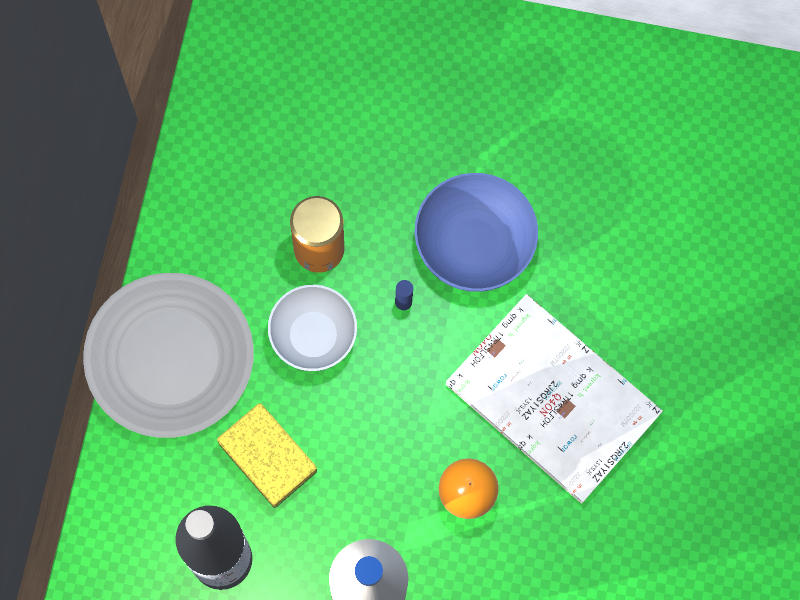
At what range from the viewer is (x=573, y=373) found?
2240 mm

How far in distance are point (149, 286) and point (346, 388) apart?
28.5cm

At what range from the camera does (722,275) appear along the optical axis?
7.531 feet

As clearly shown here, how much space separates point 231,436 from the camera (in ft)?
7.206

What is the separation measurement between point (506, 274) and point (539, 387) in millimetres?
154

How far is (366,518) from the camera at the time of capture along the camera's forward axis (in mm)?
2202

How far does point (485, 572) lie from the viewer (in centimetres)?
218.7

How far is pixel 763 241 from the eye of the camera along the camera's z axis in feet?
7.575

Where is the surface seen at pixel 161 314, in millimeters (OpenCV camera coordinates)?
(-307, 19, 2264)

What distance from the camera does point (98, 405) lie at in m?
2.235

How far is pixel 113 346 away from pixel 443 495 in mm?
465

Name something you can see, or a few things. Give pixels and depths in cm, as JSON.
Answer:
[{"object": "bottle", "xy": [368, 572], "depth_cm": 187.5}, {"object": "cylinder", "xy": [404, 295], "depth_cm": 221.3}]

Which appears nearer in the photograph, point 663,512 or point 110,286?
point 663,512

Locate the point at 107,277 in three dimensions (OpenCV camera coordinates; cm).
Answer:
(-52.1, -4.0, 313.2)

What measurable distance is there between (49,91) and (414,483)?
2.691 feet

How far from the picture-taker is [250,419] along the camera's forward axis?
2.203 m

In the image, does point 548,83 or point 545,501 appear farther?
point 548,83
